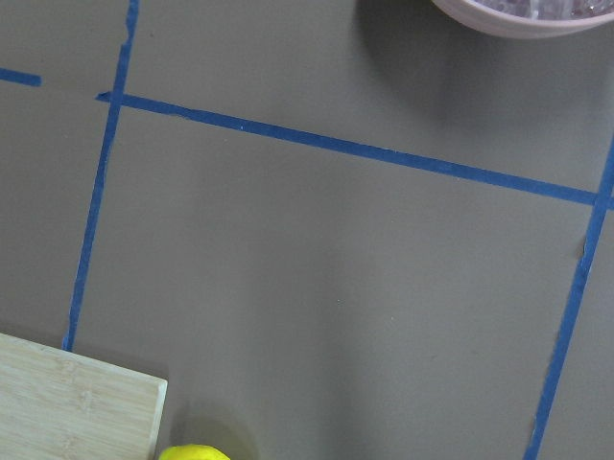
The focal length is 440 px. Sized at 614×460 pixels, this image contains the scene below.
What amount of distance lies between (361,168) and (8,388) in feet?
1.196

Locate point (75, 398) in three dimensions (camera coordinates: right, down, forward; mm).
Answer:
(-202, 147, 383)

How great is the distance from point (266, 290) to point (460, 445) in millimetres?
203

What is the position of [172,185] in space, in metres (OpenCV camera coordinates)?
(-0.116, -0.037, 0.378)

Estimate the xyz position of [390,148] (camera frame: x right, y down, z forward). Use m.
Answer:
(0.066, -0.064, 0.355)

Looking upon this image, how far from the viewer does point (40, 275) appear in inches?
15.65

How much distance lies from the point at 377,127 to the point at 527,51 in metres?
0.126

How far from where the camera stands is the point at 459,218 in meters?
0.352

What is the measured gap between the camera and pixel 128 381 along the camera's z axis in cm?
38.0

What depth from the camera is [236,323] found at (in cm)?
37.9

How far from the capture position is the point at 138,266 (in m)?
0.386

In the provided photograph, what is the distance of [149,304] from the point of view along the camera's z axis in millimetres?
387

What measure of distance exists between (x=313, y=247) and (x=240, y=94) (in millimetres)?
141

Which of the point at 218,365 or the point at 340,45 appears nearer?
the point at 340,45

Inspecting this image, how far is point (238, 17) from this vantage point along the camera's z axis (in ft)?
1.192

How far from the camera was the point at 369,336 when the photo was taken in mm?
366

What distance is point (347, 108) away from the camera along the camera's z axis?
357 mm

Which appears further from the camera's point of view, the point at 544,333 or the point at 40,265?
the point at 40,265

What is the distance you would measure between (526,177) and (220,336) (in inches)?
11.05

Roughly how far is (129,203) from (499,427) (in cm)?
35.9
